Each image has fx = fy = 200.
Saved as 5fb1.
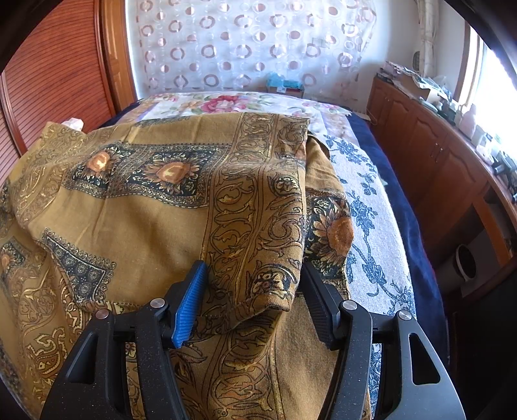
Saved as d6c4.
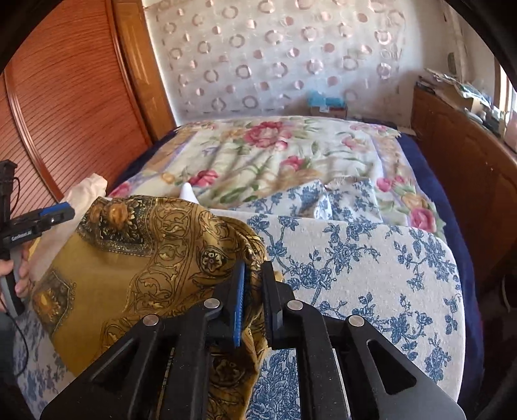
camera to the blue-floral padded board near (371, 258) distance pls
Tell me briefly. Depth: 148 mm.
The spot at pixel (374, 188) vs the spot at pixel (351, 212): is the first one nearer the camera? no
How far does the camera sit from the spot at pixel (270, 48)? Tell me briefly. The depth is 1223 mm.
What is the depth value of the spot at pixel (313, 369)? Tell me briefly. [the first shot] 78 mm from the camera.
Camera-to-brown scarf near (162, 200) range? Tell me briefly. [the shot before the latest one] Roughly 140 mm.
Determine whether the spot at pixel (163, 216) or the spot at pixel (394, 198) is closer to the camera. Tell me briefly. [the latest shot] The spot at pixel (163, 216) is closer to the camera.
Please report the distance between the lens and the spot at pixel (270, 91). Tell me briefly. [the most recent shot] Approximately 1528 mm.
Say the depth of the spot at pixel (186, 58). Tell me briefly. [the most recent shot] 1380 mm from the camera.
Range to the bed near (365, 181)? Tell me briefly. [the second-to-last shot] That's 184 mm.
